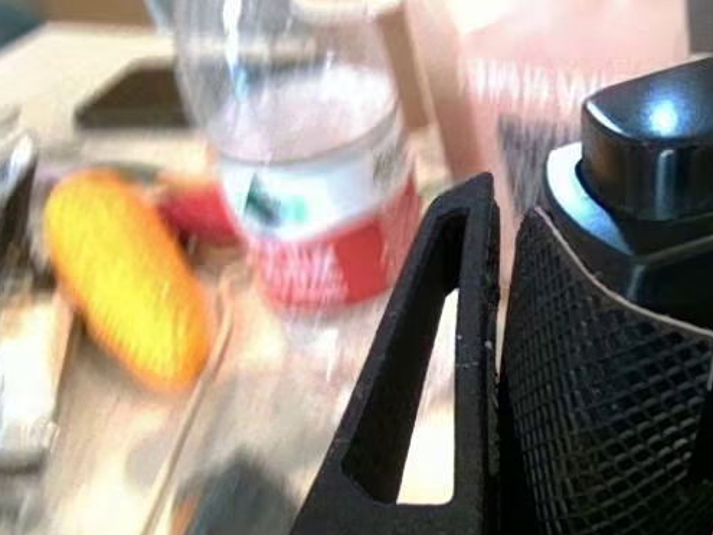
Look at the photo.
> camera to the spot at pixel <320, 12> longer than camera to the spot at pixel <190, 276>?
nope
> camera to the spot at pixel <694, 260> longer than camera to the spot at pixel <293, 292>?
nope
> camera to the spot at pixel <113, 276> longer than camera to the spot at pixel <264, 33>?
yep
> the camera and the spot at pixel <378, 129> less than 40 cm apart?
yep
